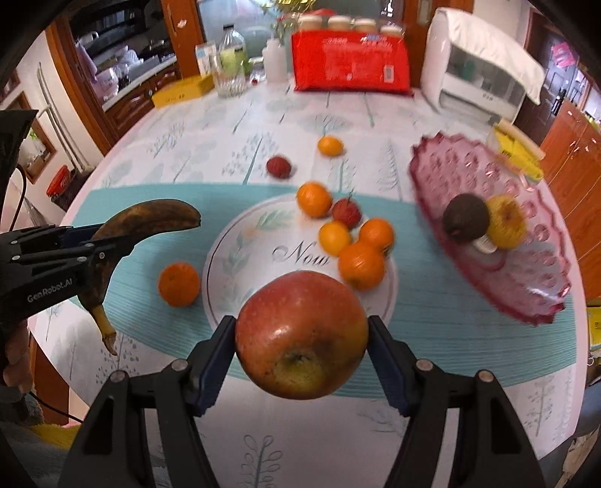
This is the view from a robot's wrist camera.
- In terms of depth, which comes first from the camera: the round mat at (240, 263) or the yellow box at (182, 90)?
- The round mat
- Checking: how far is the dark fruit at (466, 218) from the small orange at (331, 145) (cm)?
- About 20.0cm
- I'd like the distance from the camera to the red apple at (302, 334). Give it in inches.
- About 3.4in
